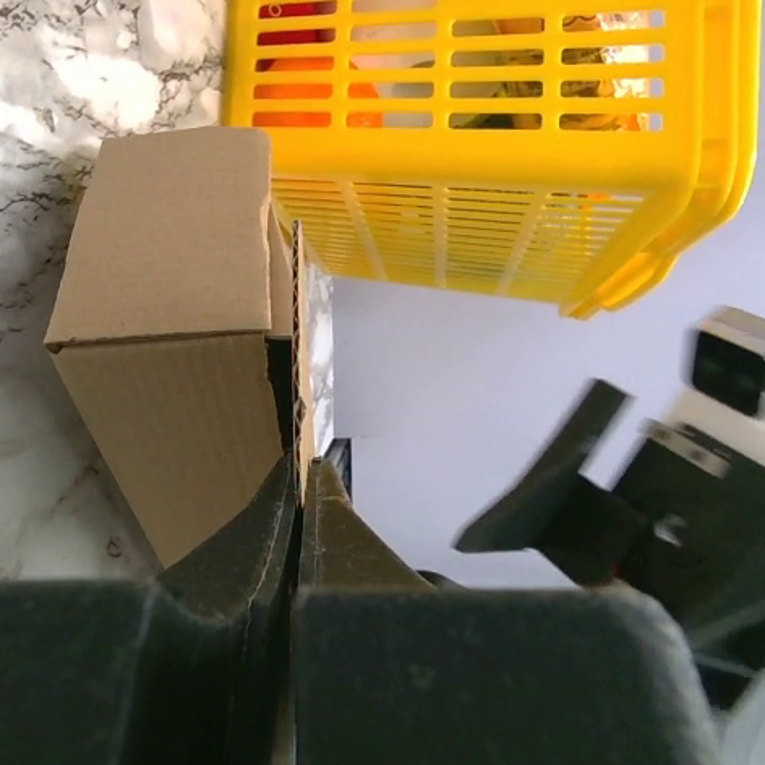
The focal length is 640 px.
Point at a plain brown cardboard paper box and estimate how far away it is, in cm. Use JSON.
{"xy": [172, 313], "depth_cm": 15.3}
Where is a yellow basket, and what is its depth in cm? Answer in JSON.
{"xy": [438, 159], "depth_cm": 29.9}
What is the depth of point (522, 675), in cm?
3.0
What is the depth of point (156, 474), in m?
0.195
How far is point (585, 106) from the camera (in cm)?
27.8
